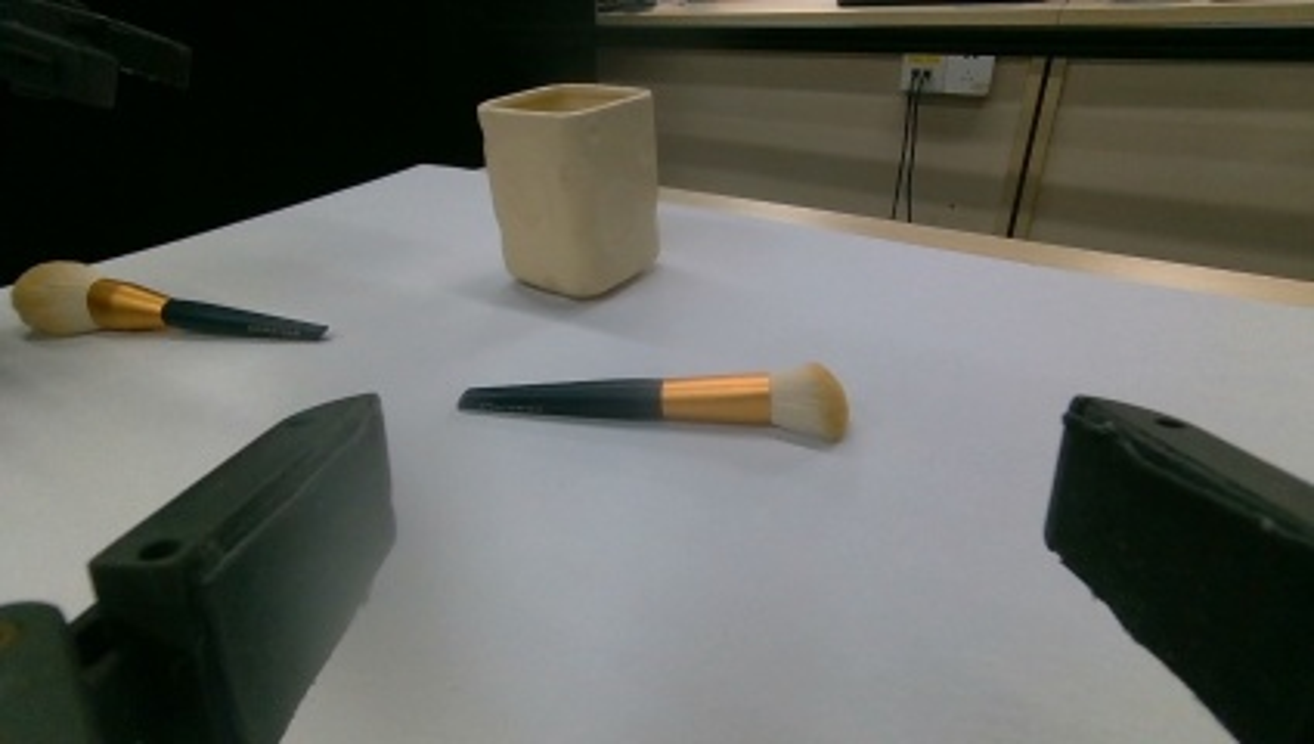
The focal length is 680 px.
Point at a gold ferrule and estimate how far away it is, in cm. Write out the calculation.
Position in the image: (726, 398)
Opposite edges: (661, 399), (770, 399)
Apparent size = 770 - 661 = 109 px
Actual size ~ 4.6 cm
Depth = focal length * actual size / apparent size = 680 * 4.6 / 109 = 28.7 cm
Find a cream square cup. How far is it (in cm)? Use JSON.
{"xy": [568, 131], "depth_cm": 34.8}
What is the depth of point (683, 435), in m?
0.287
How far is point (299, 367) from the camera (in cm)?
35.4
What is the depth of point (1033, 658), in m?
0.188
